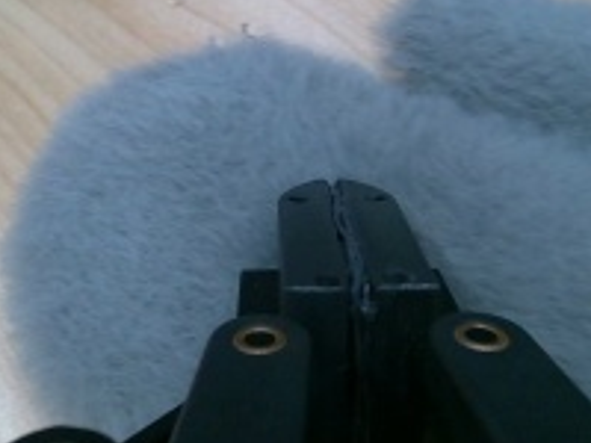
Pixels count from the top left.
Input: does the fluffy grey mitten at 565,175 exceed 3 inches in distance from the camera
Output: yep
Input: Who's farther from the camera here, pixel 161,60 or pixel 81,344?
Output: pixel 161,60
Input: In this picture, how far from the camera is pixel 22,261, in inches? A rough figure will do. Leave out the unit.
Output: 5
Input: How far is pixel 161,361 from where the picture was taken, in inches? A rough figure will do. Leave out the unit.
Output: 4
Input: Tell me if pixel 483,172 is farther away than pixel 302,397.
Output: yep
